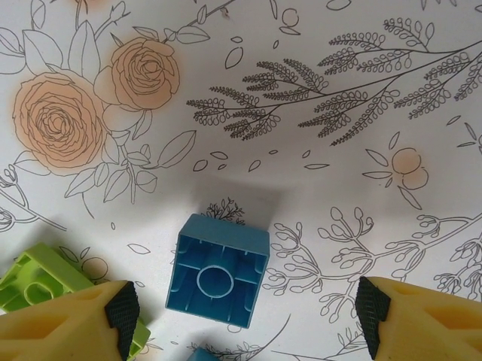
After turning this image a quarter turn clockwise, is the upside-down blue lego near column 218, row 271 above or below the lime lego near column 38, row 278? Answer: below
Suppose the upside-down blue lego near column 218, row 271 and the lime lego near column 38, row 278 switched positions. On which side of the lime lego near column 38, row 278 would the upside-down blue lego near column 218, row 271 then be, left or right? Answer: left
